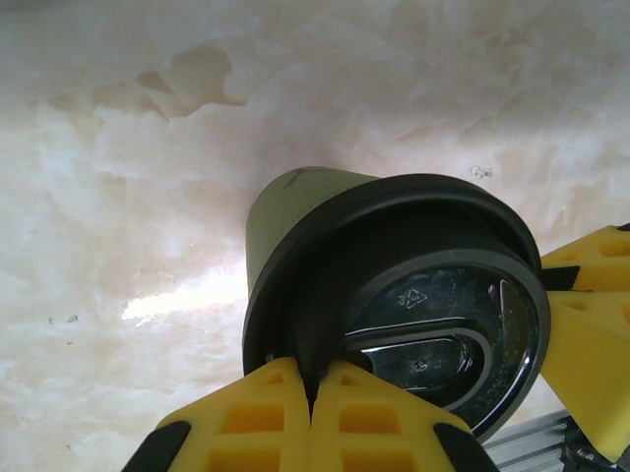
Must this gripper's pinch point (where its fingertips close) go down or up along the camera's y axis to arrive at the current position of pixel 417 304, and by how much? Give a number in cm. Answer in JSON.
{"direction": "up", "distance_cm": 1.9}

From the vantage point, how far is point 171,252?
191mm

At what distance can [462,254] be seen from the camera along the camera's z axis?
81 millimetres

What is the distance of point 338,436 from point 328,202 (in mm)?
49

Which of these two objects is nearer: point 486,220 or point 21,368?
point 486,220

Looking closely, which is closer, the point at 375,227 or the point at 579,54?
the point at 375,227

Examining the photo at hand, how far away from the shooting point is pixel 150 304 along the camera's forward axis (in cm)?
19.7

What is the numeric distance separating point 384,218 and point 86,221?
0.148 meters

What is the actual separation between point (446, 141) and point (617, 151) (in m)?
0.125

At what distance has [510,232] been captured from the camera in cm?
9.8

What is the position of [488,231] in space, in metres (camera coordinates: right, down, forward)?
(0.045, -0.002, 0.096)

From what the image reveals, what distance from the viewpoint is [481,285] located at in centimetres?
9.2

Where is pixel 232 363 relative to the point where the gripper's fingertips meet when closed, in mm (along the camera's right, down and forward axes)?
(-44, 37, 128)

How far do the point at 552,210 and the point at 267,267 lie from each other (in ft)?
0.741

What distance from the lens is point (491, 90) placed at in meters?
0.206

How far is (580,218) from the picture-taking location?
0.827 ft

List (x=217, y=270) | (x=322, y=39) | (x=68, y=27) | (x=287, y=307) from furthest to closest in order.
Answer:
(x=217, y=270)
(x=322, y=39)
(x=68, y=27)
(x=287, y=307)

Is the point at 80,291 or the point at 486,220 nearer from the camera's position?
the point at 486,220

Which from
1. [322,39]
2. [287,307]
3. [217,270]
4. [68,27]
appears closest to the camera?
[287,307]

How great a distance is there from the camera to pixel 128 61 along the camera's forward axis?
16.0cm

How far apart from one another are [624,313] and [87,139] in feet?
0.648

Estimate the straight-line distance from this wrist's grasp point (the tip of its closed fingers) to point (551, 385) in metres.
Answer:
0.068

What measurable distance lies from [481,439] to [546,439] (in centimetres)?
28.3

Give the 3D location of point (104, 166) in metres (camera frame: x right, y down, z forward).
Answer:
(-0.090, -0.032, 0.171)

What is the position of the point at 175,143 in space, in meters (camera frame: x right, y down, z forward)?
(-0.060, -0.044, 0.175)

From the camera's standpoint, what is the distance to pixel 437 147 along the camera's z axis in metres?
0.209

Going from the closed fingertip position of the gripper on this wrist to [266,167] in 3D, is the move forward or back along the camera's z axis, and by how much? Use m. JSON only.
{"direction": "forward", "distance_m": 0.096}
